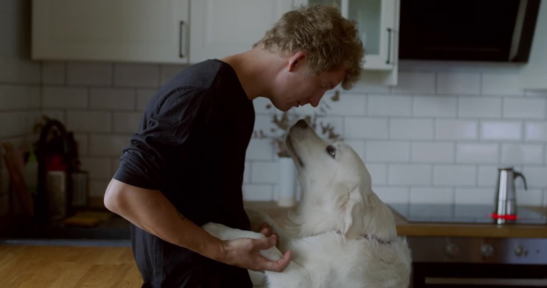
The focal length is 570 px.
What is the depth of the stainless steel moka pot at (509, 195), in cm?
242.4
